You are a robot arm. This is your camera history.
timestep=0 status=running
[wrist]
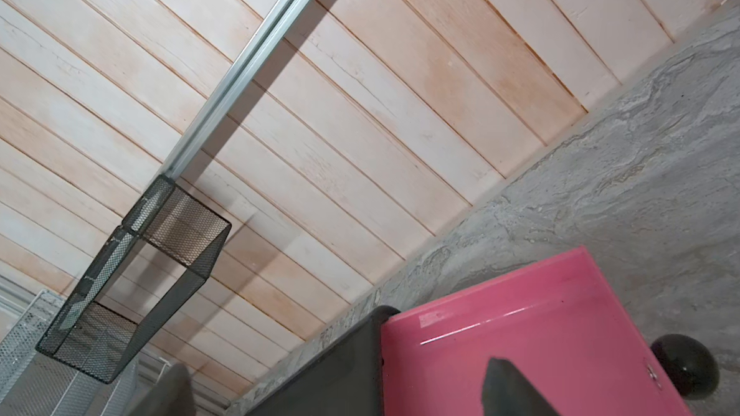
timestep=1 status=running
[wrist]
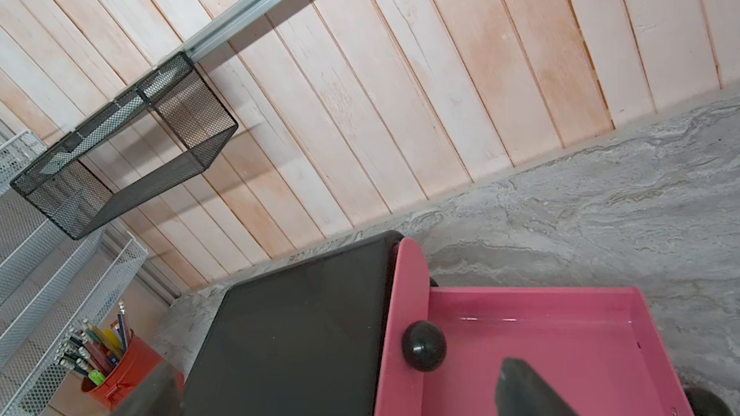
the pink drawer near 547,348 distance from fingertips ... 33.3 centimetres
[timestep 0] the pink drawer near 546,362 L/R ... Right
